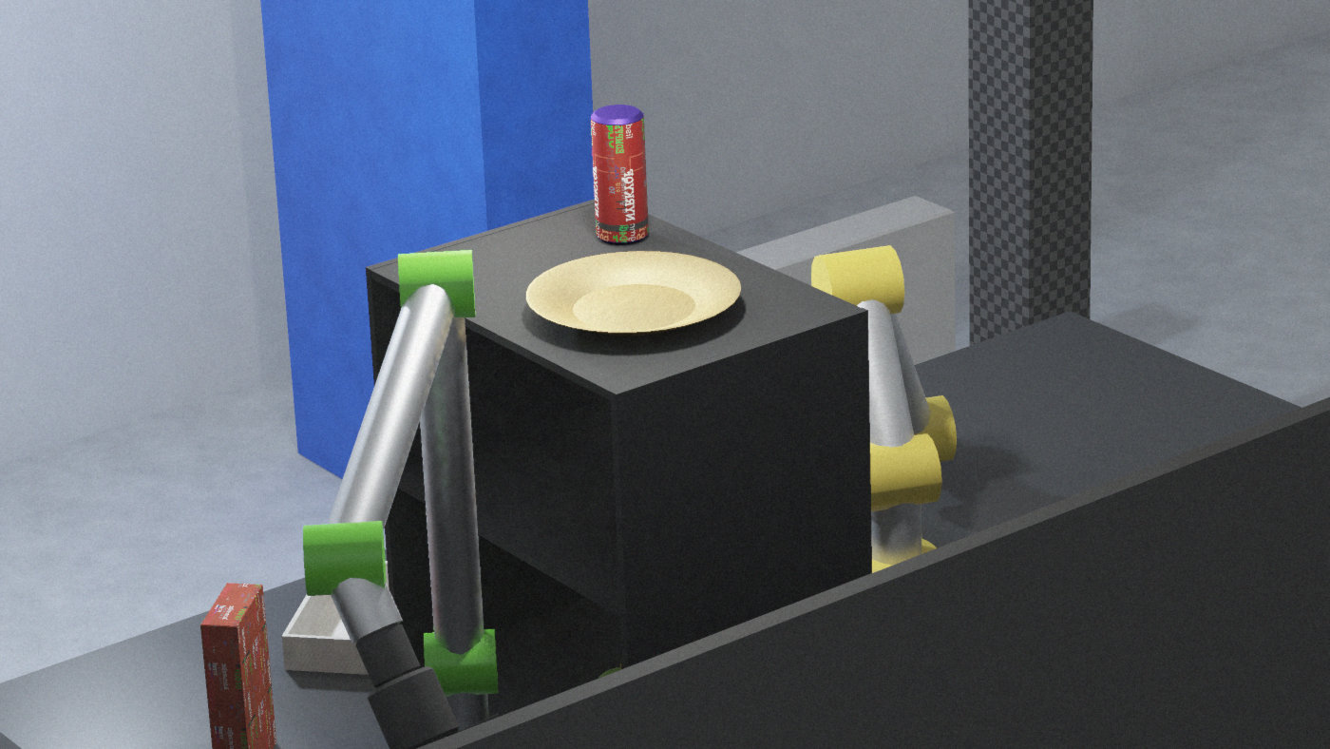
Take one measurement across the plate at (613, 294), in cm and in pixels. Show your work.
Physical span: about 20.6 cm
Opposite edges: (526, 300), (740, 286)
Apparent span = sqrt((740 - 526)^2 + (300 - 286)^2) = 214 px
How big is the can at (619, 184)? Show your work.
Physical span: about 14.1 cm
Opposite edges: (616, 104), (622, 244)
Apparent span = sqrt((622 - 616)^2 + (244 - 104)^2) = 140 px
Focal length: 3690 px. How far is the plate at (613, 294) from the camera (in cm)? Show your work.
Depth = focal length * physical span / apparent span = 3690 * 20.6 / 214 = 355.2 cm
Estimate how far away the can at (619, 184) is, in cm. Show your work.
Depth = focal length * physical span / apparent span = 3690 * 14.1 / 140 = 371.6 cm
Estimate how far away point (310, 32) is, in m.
5.62
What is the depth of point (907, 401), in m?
4.10
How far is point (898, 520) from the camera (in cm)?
395.9
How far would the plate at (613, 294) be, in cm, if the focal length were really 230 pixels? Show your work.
Depth = focal length * physical span / apparent span = 230 * 20.6 / 214 = 22.1 cm
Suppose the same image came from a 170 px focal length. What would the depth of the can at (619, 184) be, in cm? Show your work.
Depth = focal length * physical span / apparent span = 170 * 14.1 / 140 = 17.1 cm
